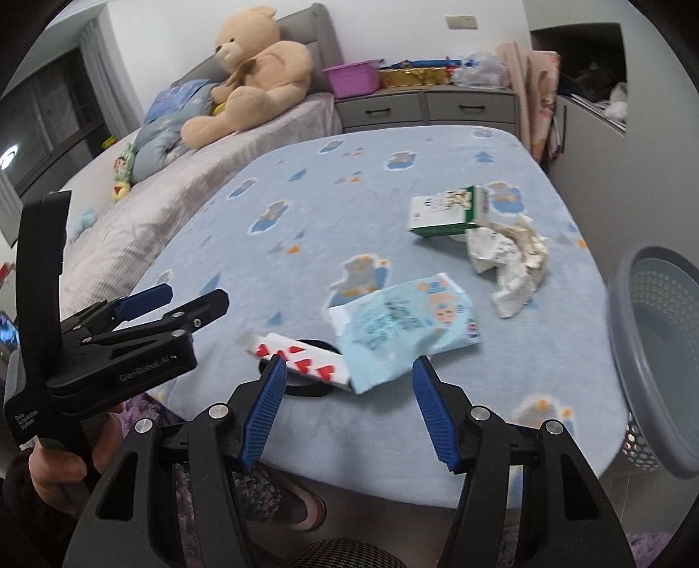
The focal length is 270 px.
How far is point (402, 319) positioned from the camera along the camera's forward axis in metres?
0.166

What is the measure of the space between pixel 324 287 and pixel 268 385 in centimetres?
17.2

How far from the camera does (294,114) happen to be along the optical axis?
0.924 m

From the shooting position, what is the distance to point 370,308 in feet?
0.584

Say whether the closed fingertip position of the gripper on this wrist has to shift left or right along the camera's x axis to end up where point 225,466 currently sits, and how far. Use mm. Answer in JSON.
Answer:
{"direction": "left", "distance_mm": 33}

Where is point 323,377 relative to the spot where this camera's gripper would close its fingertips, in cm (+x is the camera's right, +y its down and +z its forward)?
(-1.8, 1.6, 3.1)

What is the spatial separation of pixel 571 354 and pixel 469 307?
9.6 cm

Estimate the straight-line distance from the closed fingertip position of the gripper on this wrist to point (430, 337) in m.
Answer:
0.063

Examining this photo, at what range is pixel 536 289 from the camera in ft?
0.639

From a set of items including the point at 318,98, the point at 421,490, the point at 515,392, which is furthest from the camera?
the point at 318,98

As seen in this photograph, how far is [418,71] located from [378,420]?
1.554 metres

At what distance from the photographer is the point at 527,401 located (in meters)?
0.142

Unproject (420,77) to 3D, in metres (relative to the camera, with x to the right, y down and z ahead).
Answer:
(0.376, -1.138, 1.043)

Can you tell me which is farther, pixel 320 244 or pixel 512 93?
pixel 512 93

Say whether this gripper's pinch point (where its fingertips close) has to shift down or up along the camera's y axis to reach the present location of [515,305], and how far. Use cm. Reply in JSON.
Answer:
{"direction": "up", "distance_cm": 2.7}

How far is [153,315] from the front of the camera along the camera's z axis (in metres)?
0.309

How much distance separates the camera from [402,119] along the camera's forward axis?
1.117m

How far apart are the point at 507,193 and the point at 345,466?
1.160 ft

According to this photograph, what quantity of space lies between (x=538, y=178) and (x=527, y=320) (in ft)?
0.887

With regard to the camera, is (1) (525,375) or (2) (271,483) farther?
(2) (271,483)

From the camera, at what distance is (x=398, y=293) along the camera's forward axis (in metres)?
0.180

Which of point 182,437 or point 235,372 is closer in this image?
point 182,437

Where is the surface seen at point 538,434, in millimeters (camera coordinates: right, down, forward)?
(62, 46, 63)

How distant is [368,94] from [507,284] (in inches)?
52.92

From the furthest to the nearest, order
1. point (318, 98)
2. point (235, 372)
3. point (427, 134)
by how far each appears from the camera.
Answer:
point (318, 98), point (427, 134), point (235, 372)

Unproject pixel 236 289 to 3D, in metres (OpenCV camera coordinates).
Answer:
(-0.132, -0.005, 0.295)

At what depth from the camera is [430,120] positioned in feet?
3.532
